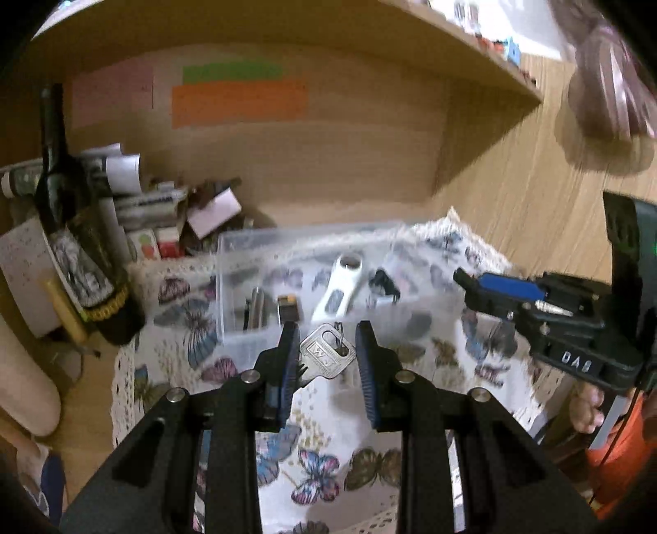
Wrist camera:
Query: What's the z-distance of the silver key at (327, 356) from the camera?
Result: approximately 11.8 cm
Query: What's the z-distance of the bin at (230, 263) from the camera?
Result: approximately 32.0 cm
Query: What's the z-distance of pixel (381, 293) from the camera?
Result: approximately 33.8 cm
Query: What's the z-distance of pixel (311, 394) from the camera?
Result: approximately 21.3 cm
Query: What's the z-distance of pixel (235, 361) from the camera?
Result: approximately 22.4 cm
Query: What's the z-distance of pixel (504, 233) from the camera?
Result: approximately 38.6 cm
